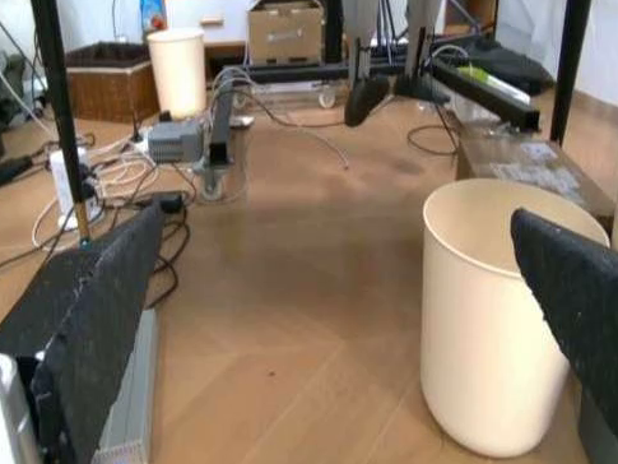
[request] Which is nearer in depth, pixel (317, 5) or pixel (382, 399)?
[reply] pixel (382, 399)
[request] What's the distance from my viewpoint to pixel (59, 239)? Measure in m.
[reply] 1.06m
[request] How far off is pixel (125, 51) from whoever took this picture? Measure in m.
[reply] 1.98m
[request] How far off is pixel (228, 204) from whoever took this picture? Measure in m.
[reply] 1.20m
[request] Depth-wise, which is further back, pixel (445, 203) or pixel (436, 153)?
[reply] pixel (436, 153)
